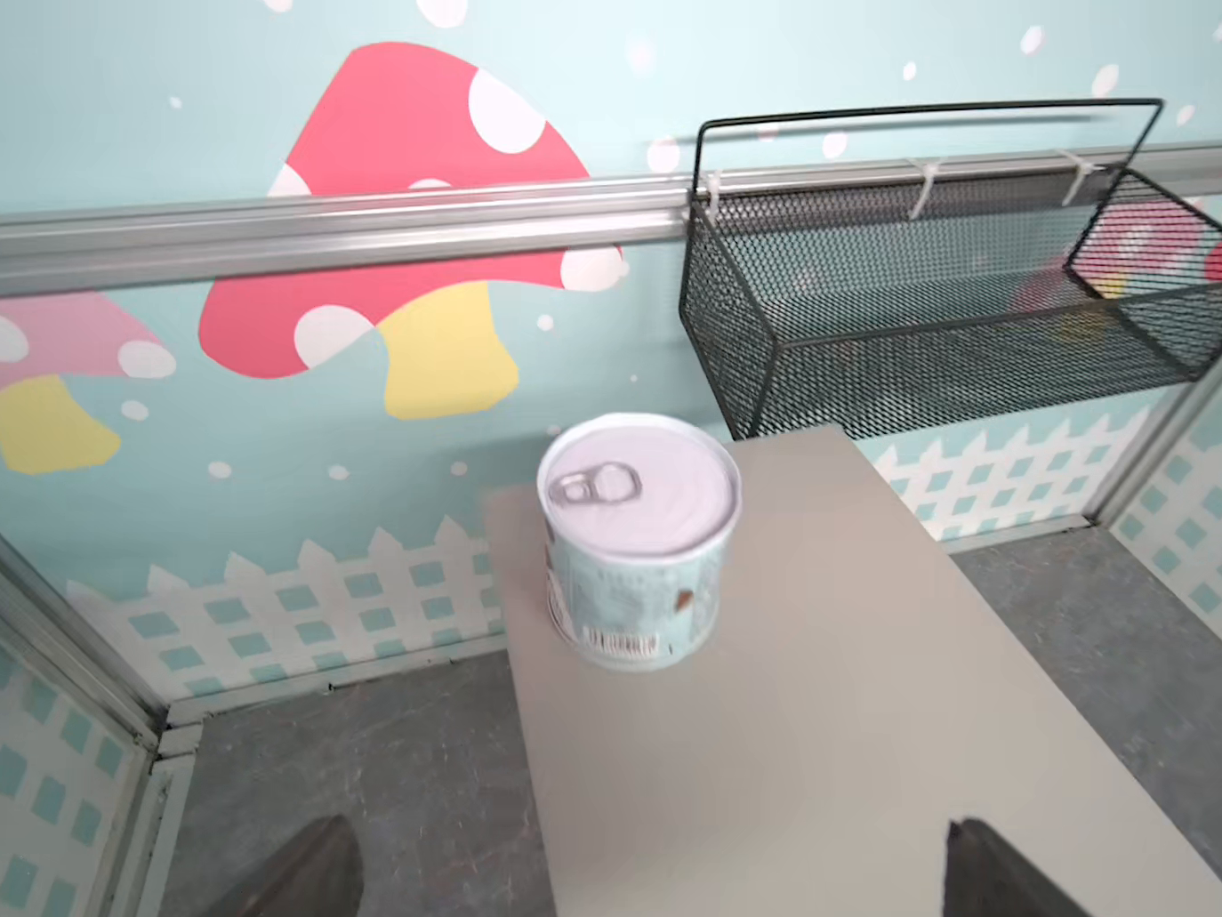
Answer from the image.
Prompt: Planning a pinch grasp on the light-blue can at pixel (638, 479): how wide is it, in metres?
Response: It's about 0.062 m across.

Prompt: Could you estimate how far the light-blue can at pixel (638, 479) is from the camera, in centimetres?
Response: It's about 22.1 cm away.

